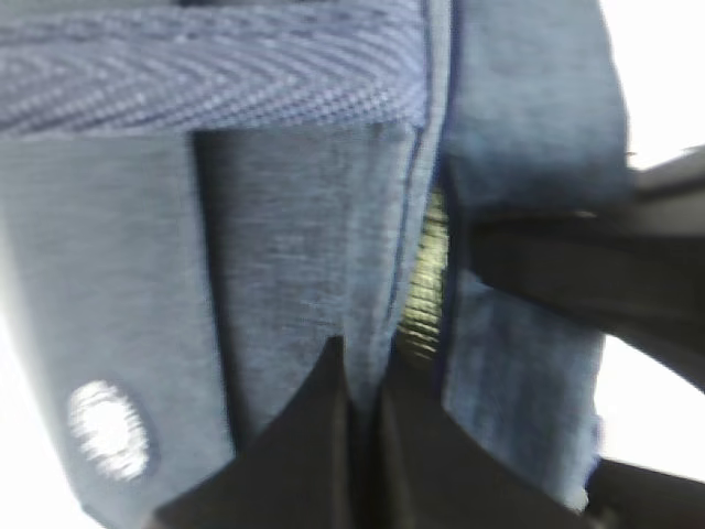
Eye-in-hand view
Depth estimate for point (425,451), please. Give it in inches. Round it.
3 in
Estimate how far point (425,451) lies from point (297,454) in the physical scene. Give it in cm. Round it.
2 cm
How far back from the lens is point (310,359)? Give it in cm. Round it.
14 cm
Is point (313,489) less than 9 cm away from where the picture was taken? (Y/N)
Y
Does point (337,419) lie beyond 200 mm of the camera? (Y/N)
N
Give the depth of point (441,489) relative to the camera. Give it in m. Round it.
0.06 m
